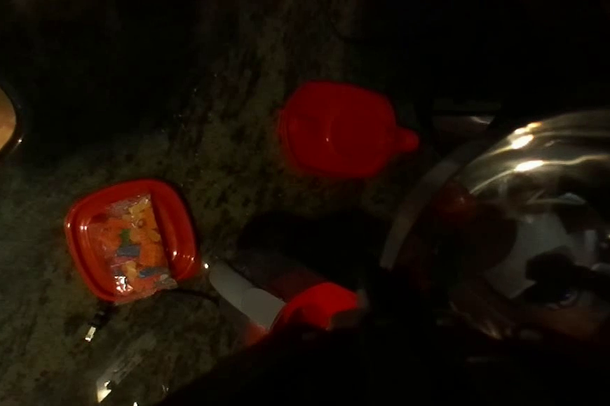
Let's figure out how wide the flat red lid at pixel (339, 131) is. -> 5.4 inches
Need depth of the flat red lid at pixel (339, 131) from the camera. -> 29.9 inches
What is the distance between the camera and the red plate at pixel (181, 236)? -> 27.9 inches
